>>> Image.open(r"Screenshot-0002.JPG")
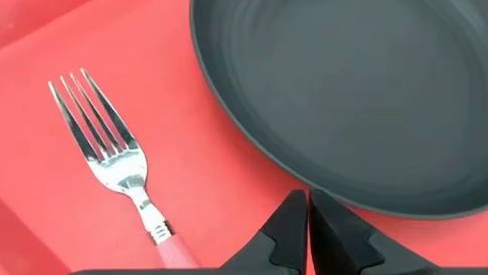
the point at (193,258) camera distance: 170 mm
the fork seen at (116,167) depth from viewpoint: 184 mm
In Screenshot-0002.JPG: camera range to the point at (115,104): 201 mm
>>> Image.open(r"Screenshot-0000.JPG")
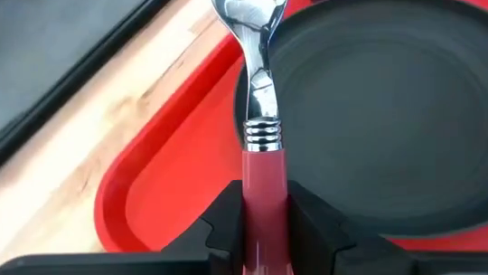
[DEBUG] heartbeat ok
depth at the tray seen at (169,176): 294 mm
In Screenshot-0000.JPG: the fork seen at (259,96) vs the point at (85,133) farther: The point at (85,133)
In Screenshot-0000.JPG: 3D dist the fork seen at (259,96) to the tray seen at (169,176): 225 mm
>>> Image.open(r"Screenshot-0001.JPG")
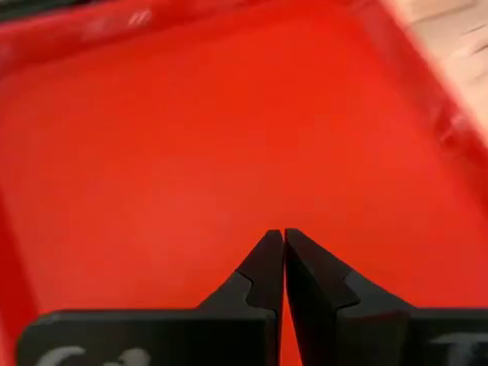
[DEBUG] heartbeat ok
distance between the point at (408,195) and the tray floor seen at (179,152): 176 mm
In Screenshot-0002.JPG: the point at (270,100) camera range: 205 mm
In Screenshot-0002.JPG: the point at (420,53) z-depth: 237 mm
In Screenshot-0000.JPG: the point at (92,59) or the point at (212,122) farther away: The point at (92,59)
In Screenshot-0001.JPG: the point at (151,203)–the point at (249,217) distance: 67 mm
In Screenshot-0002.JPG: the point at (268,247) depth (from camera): 66 mm
